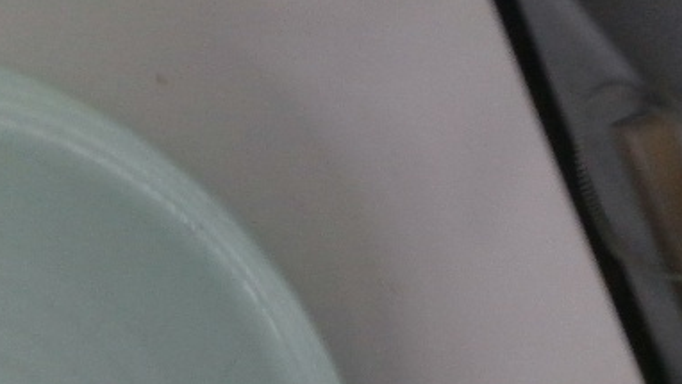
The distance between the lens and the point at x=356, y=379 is six inches.
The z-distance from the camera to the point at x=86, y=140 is six inches.
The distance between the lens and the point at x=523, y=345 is six inches.
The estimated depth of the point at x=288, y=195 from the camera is six inches.
